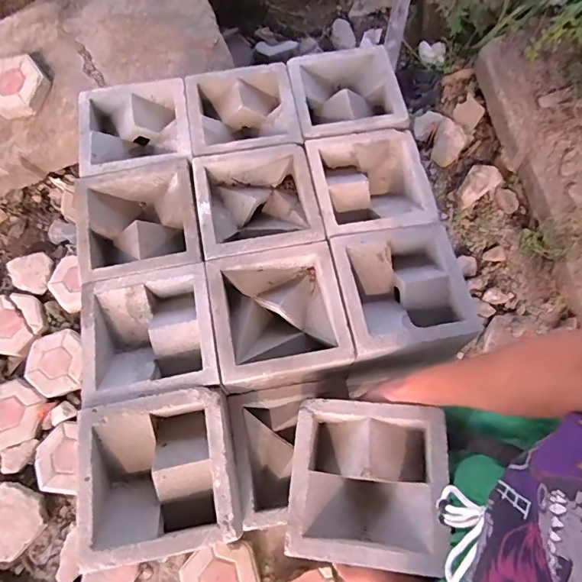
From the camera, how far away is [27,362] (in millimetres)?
1349

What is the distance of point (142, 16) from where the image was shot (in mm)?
1524

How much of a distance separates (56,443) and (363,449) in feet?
3.580

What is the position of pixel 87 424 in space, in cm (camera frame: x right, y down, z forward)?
(-27.8, 18.2, 59.5)

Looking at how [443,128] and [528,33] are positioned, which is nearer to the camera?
[528,33]

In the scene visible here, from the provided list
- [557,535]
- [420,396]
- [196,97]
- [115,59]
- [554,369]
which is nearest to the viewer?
[557,535]

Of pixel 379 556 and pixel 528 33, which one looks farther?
pixel 528 33

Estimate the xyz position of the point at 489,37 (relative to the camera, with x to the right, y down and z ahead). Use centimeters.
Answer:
(65.2, -82.9, 142.7)

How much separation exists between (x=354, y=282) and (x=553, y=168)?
1.002 meters

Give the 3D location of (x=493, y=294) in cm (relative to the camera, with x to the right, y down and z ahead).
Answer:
(66.9, 1.1, 144.3)

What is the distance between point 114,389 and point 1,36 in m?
1.487

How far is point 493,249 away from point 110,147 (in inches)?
49.49

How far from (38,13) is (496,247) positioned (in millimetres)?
1741

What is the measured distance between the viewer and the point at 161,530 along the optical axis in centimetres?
57.0

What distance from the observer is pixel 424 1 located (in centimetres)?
160.3

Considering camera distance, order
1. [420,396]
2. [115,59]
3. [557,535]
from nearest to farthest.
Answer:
[557,535], [420,396], [115,59]

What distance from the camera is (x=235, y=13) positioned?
1.770 metres

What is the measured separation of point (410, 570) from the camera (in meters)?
0.506

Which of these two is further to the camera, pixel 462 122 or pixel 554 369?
pixel 462 122

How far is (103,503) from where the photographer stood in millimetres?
566

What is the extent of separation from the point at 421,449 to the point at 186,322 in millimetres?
390

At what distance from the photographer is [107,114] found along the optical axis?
0.834 meters

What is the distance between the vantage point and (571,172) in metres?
1.300
